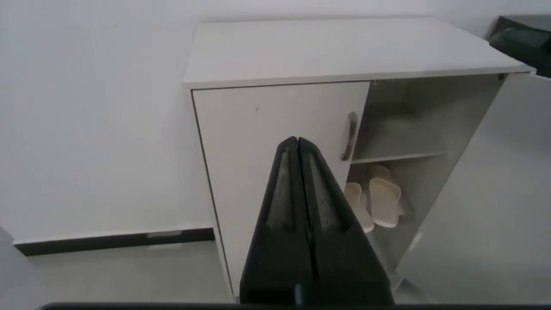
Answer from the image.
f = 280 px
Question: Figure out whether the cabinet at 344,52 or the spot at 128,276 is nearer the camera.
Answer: The cabinet at 344,52

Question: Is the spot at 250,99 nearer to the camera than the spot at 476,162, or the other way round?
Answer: The spot at 250,99

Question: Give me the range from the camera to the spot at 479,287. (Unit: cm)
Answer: 64.3 centimetres

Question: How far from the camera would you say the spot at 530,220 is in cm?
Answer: 51.1 centimetres

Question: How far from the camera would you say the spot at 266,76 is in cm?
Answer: 37.7 centimetres

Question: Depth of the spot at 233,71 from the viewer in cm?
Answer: 38.8 centimetres

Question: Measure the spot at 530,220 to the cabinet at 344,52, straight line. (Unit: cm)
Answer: 46.4 centimetres

